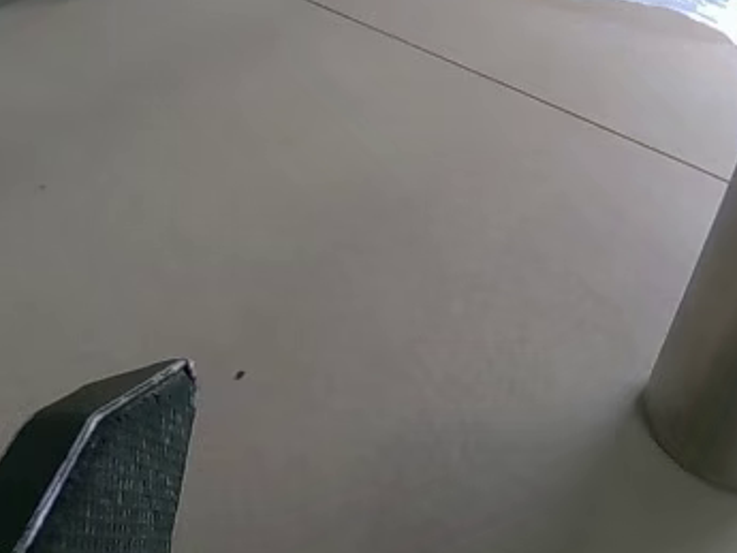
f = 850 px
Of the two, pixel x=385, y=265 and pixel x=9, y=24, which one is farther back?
Pixel x=9, y=24.

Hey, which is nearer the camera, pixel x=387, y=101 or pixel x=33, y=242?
Pixel x=33, y=242.

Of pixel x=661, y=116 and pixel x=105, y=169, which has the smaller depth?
Pixel x=105, y=169.

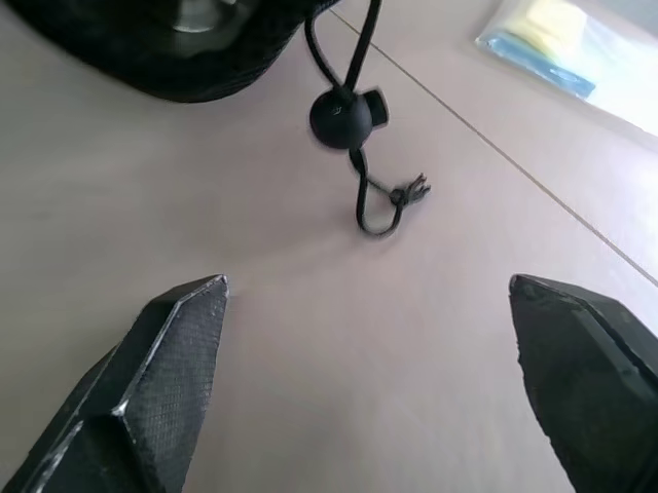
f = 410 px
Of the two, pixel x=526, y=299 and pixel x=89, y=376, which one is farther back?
Pixel x=526, y=299.

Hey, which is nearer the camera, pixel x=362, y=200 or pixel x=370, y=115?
Pixel x=370, y=115.

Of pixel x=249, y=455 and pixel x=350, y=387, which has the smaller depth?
Pixel x=249, y=455.

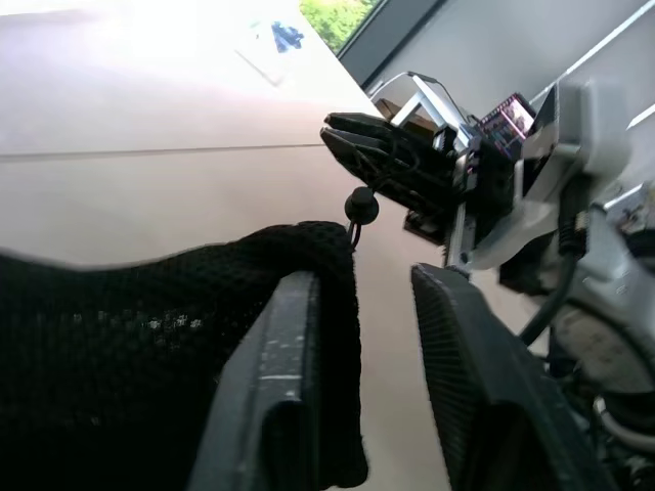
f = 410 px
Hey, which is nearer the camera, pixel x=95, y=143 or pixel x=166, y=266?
Pixel x=166, y=266.

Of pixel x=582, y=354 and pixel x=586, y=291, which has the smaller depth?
Pixel x=586, y=291.

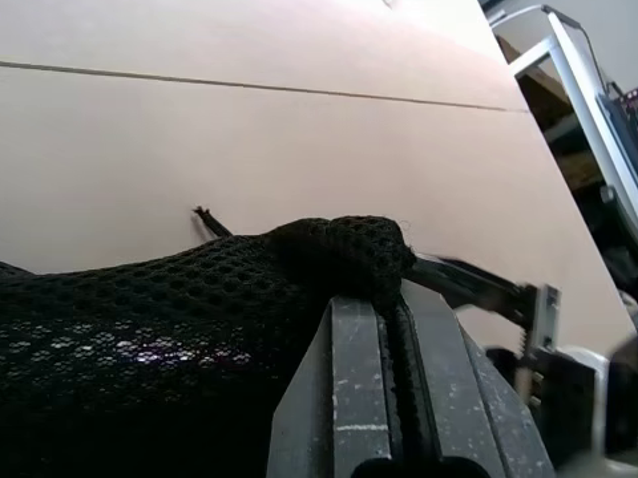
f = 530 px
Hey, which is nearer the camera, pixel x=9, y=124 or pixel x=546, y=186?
Pixel x=9, y=124.

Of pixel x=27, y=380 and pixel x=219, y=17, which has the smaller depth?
Pixel x=27, y=380.

